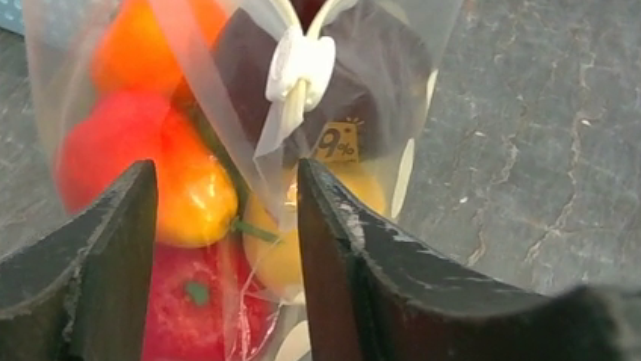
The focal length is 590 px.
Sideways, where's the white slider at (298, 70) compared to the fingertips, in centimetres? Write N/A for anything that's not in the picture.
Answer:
1.7 cm to the right
